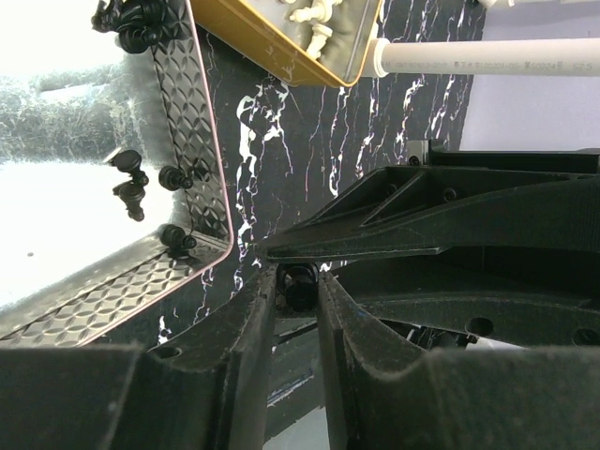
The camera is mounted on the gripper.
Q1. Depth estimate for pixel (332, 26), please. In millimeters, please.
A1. 353 mm

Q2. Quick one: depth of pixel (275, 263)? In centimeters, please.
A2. 15.5 cm

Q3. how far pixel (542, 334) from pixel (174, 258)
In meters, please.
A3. 0.219 m

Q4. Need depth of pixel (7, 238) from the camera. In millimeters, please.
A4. 209 mm

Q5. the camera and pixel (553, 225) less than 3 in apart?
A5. no

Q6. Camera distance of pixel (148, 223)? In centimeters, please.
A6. 27.3 cm

